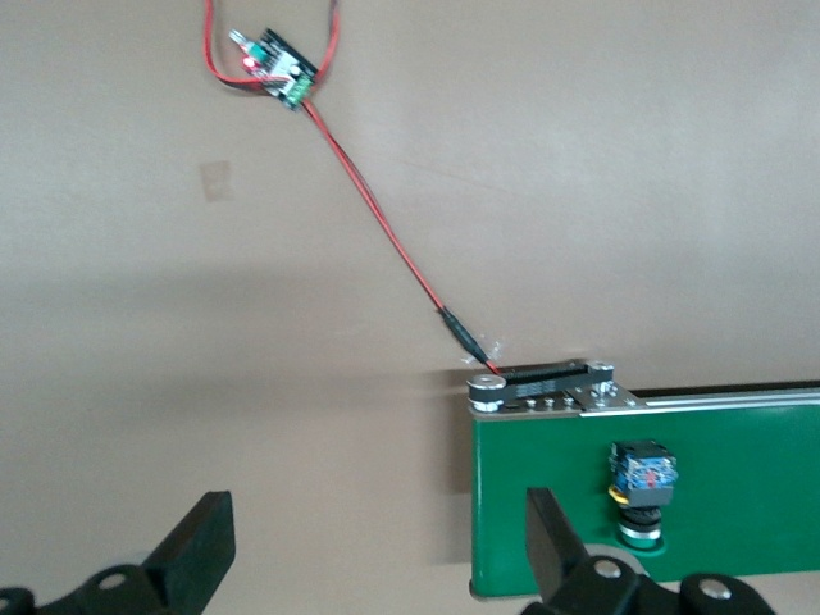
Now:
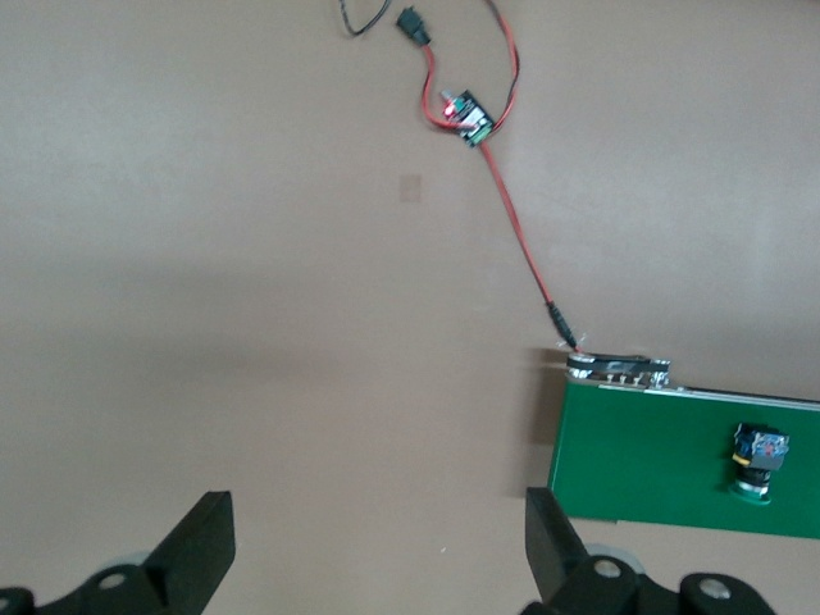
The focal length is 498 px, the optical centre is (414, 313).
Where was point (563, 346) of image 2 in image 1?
[471, 363]
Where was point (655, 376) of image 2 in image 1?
[597, 388]
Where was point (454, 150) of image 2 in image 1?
[268, 117]
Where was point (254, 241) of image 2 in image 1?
[13, 287]
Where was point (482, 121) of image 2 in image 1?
[295, 70]
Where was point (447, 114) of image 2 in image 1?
[249, 67]
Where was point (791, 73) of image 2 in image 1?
out of view
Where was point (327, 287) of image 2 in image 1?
[132, 334]
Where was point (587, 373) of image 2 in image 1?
[497, 404]
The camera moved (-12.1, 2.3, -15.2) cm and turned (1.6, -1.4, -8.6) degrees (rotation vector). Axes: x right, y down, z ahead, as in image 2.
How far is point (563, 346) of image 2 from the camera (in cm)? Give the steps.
Match in image 1: (471, 363)
Lens distortion: small
Corrected for the turn = (471, 363) rotated by (-1.6, 1.4, 8.6) degrees = (474, 386)
Disparity in x = 474 - 563 = -89 px
Pixels from centre = 474 - 414 = 60 px
Depth = (focal length * move right - pixels from centre * move ahead) / disparity = (498 * (-12.1) - 60 * (-15.2)) / (-89) = (-6025.8 - (-912)) / (-89) = -5113.8 / (-89) = 57.5 cm
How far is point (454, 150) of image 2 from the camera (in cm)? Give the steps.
Match in image 1: (268, 117)
Lens distortion: small
Corrected for the turn = (268, 117) rotated by (-1.6, 1.4, 8.6) degrees = (312, 116)
Disparity in x = 312 - 454 = -142 px
Pixels from centre = 312 - 414 = -102 px
Depth = (focal length * move right - pixels from centre * move ahead) / disparity = (498 * (-12.1) - (-102) * (-15.2)) / (-142) = (-6025.8 - 1550.4) / (-142) = -7576.2 / (-142) = 53.4 cm
